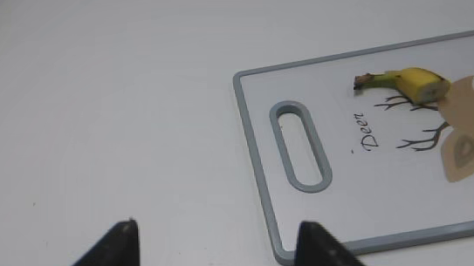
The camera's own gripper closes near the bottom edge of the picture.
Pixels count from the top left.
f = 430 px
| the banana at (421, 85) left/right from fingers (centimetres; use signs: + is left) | -19.4 |
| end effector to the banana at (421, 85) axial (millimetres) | 297 |
